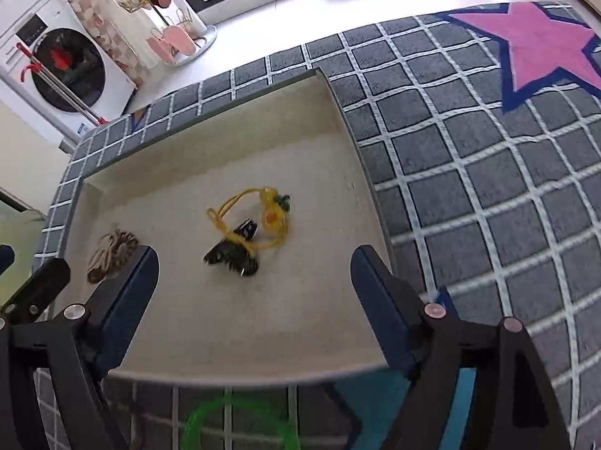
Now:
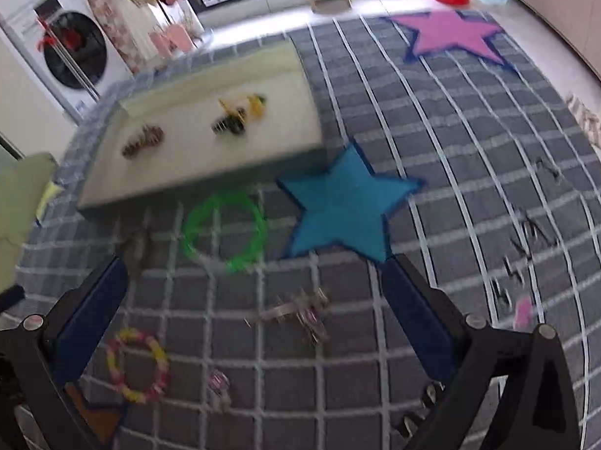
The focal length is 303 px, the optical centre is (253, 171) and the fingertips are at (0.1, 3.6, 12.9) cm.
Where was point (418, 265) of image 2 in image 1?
out of view
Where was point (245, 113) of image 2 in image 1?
[256, 232]
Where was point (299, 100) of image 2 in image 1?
[347, 200]
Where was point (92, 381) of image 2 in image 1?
out of view
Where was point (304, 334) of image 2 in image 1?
out of view
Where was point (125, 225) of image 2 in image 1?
[110, 388]
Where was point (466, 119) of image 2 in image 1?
out of view
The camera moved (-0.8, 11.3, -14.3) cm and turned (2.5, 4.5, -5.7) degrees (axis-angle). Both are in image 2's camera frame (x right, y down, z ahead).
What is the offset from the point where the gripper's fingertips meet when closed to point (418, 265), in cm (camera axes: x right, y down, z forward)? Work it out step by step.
Match in image 1: out of view, so can't triangulate
Estimated depth ≈ 18.9 cm
Right of the camera ≈ 12.1 cm
Down from the camera ≈ 6.8 cm
From the fingertips = (right, down, depth) − fingertips = (12.1, 6.8, 18.9) − (0.1, 3.6, 12.9) = (12.0, 3.2, 6.0) cm
Between the fingers? no
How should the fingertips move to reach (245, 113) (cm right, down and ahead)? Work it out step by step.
Match in image 1: (256, 232)
Lens distortion: small
Corrected for the turn = (256, 232) rotated by (-2.5, -4.5, 5.7) degrees = (225, 245)
Disparity in y = 245 − 113 = 132 px
Pixels from centre = 245 − 171 = 74 px
Depth = (focal length × move down − pixels from centre × move ahead) / disparity = (303 × 11.3 − 74 × (-14.3)) / 132 = (3423.9 − (-1058.2)) / 132 = 4482.1 / 132 = 34.0 cm
Right of the camera = (x − centre x) × depth / focal length = (245 − 253) × 34.0 / 303 = -0.9 cm
Down from the camera = (y − centre y) × depth / focal length = (113 − 171) × 34.0 / 303 = -6.5 cm
From the fingertips = (right, down, depth) − fingertips = (-0.9, -6.5, 34.0) − (0.1, 3.6, 12.9) = (-1.0, -10.1, 21.1) cm
Between the fingers? no
